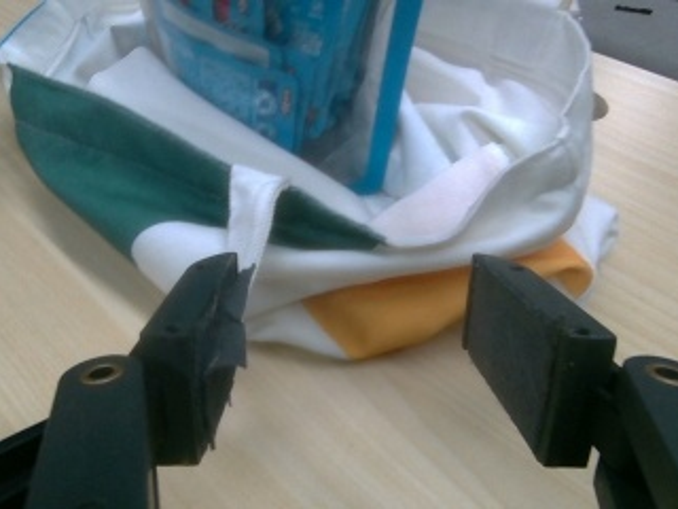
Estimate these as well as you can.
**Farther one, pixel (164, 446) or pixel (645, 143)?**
Pixel (645, 143)

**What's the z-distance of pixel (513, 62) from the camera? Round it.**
10 inches

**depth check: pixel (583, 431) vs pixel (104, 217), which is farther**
Pixel (104, 217)

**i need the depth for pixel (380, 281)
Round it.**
7 inches

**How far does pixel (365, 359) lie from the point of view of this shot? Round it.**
8 inches

